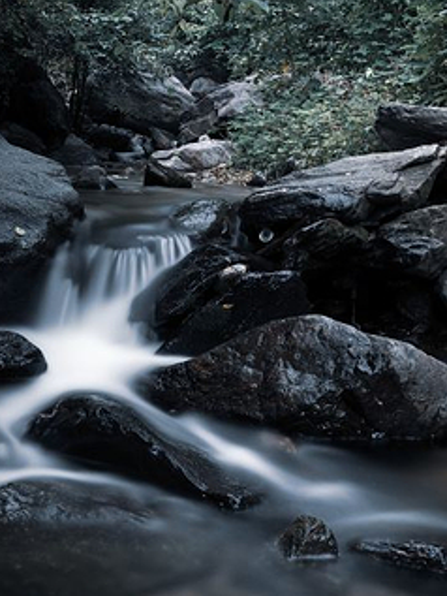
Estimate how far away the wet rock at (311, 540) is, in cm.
357.4
